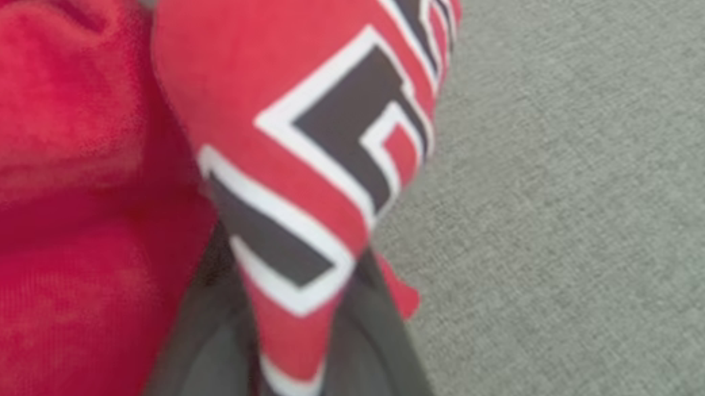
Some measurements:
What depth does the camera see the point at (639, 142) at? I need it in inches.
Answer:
8.6
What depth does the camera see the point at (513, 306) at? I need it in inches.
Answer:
7.1
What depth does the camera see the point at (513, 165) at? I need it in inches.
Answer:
8.1
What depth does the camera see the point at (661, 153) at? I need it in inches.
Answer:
8.5
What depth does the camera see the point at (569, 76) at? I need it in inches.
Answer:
9.0
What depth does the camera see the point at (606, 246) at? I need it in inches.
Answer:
7.7
